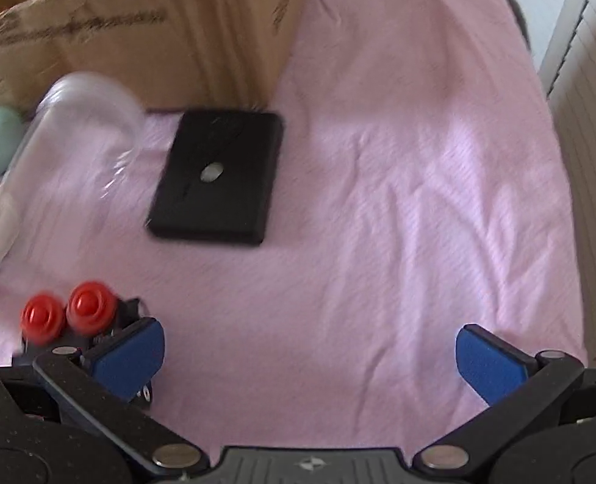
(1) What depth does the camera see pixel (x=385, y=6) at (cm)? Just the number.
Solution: 25.6
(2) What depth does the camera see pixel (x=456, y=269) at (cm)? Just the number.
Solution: 16.7
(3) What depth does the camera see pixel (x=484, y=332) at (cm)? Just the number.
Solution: 12.3
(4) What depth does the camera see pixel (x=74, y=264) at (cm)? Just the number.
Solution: 18.5
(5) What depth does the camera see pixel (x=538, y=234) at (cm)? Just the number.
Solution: 16.7
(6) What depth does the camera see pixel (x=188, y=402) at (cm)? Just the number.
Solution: 15.4
